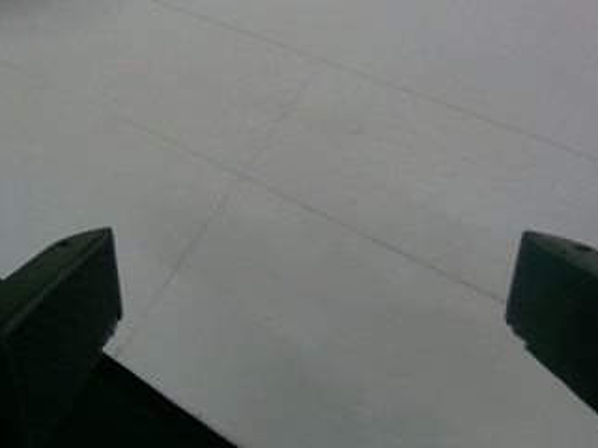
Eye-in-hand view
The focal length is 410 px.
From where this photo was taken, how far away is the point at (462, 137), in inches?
I'd estimate 8.7 in.

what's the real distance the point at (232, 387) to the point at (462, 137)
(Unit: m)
Close to 0.172 m.

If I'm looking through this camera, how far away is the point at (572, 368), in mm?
82 mm.

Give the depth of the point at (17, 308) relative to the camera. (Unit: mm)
59 mm, roughly.

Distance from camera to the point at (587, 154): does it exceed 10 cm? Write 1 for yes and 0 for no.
1

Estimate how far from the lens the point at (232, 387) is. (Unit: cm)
About 17.4 cm from the camera.

